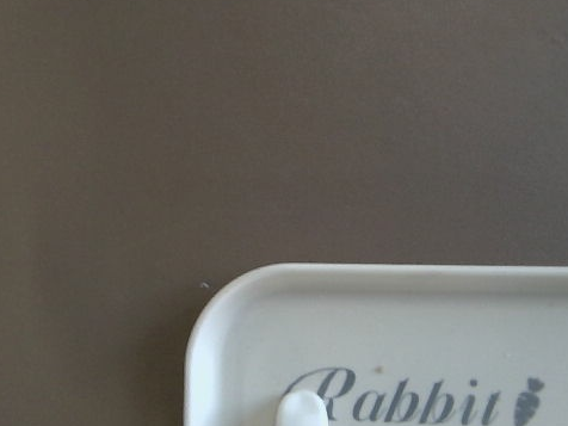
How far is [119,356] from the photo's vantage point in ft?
0.651

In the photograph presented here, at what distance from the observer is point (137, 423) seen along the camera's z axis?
0.196 metres

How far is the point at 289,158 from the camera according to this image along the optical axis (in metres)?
0.198

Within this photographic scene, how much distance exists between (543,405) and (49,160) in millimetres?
194

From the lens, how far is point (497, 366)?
184 mm

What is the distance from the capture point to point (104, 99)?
0.206 m

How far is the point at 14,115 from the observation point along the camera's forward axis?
20.9 cm

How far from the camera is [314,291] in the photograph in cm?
18.9

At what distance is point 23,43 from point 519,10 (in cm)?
18.2

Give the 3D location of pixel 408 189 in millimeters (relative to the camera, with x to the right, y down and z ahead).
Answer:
(44, -8, 194)

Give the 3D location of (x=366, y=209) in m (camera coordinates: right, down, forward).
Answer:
(0.029, -0.001, 0.194)

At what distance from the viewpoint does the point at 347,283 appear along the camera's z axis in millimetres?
186

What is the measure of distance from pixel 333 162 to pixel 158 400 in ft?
0.346

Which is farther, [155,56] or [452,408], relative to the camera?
[155,56]

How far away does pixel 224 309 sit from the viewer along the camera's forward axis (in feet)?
0.606

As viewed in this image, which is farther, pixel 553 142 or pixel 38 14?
pixel 38 14

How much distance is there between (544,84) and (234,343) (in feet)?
0.458

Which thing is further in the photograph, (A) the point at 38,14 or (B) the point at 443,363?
(A) the point at 38,14

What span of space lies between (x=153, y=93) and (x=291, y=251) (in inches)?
3.05

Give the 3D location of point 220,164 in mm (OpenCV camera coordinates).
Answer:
(-23, -18, 200)

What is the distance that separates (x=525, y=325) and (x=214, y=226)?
11.2 centimetres
